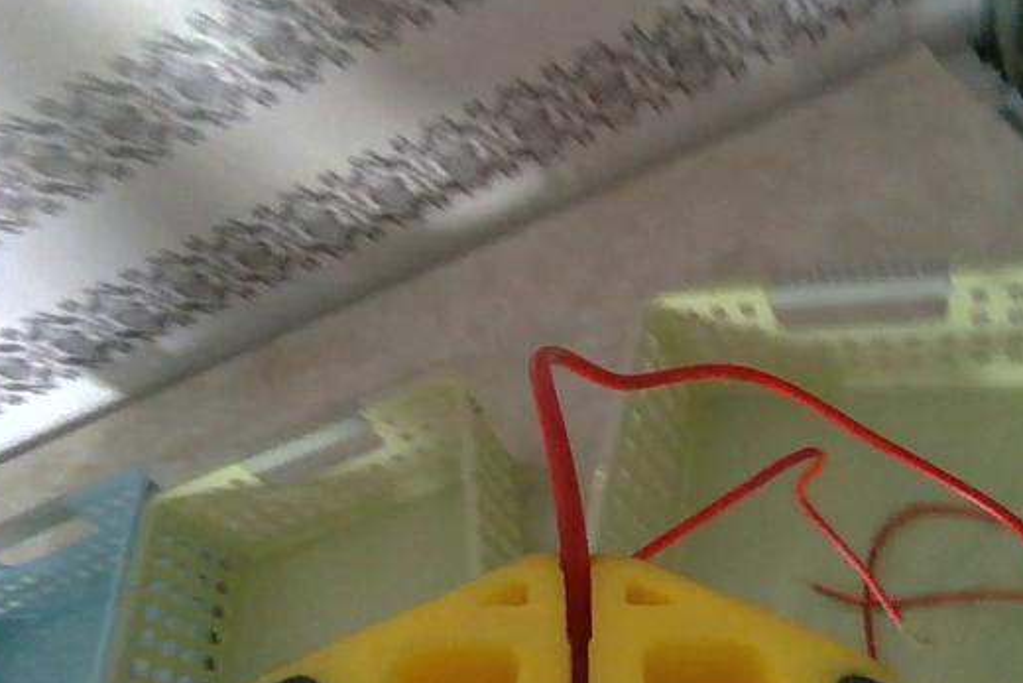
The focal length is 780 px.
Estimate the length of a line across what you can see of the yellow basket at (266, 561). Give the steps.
Real size: about 22.1 cm
Edge pixels: (115, 666), (490, 433)
Apparent size = sqrt((490 - 115)^2 + (666 - 433)^2) = 441 px
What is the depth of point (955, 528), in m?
0.345
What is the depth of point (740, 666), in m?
0.070
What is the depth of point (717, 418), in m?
0.426
